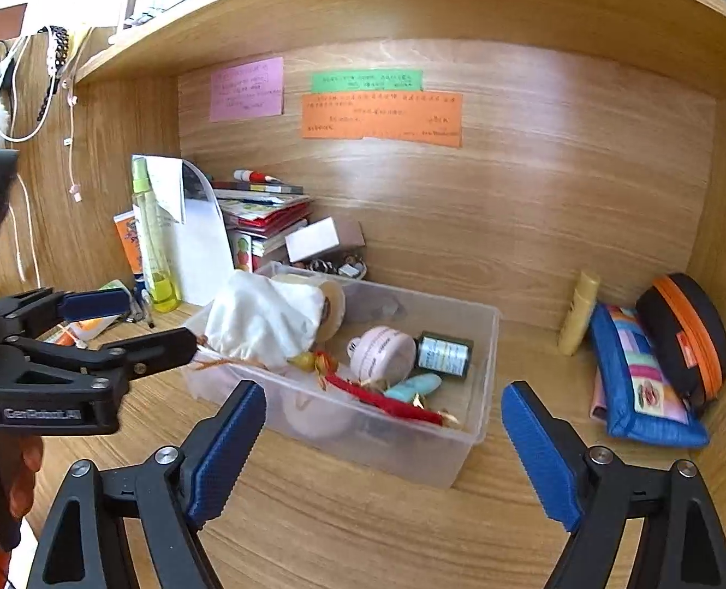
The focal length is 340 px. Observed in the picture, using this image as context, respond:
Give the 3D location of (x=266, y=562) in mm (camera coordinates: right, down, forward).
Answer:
(-66, 174, 163)

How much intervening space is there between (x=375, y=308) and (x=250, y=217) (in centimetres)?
17.0

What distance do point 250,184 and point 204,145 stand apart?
15.6 cm

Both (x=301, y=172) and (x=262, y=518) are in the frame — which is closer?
(x=262, y=518)

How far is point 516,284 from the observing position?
0.386 metres

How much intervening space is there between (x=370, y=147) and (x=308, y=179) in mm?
101

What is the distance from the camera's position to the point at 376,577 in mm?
156

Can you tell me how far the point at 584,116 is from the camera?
0.877 ft

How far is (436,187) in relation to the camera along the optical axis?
0.377 m

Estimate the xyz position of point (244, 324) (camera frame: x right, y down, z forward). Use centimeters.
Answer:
(-9.8, 2.5, 26.7)

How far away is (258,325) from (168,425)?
13.5 centimetres

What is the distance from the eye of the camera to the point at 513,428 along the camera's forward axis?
97 mm

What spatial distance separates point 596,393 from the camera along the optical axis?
26.6 centimetres

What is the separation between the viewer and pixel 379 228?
42.8 centimetres

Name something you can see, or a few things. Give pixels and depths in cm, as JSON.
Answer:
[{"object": "small yellow tube", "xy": [582, 312], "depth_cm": 31.1}, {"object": "dark green labelled bottle", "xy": [442, 354], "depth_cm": 30.0}, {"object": "blue patchwork pencil case", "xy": [640, 382], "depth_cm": 21.0}]

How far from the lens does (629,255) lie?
1.005 feet

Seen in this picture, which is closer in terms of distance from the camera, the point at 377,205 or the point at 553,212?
the point at 553,212

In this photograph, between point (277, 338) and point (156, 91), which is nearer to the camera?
point (277, 338)
